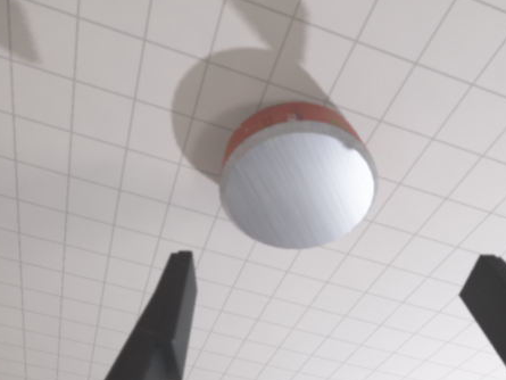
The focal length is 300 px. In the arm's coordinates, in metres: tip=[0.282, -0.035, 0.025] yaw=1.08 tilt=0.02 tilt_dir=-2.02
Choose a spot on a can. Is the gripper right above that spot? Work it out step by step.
Can: pixel (297, 176)
Where the gripper would land: (310, 197)
Gap right in the picture ≈ -0.007 m
Gap up in the picture ≈ 0.013 m
Picture right, in the arm's axes = (cos(yaw), sin(yaw)) = (cos(1.08), sin(1.08)) = (0.471, 0.882)
Picture up, in the arm's axes = (-sin(yaw), cos(yaw)) = (-0.882, 0.471)
Move = gap right × picture right + gap up × picture up = -0.007 × (0.471, 0.882) + 0.013 × (-0.882, 0.471) = (-0.015, 0.000) m
New position = tip + move = (0.282, -0.035) + (-0.015, 0.000) = (0.267, -0.035) m
Length of the move = √((-0.015)² + 0.000²) = 0.015 m
Lined up (within 0.02 m)? 0.015 < 0.02, so yes
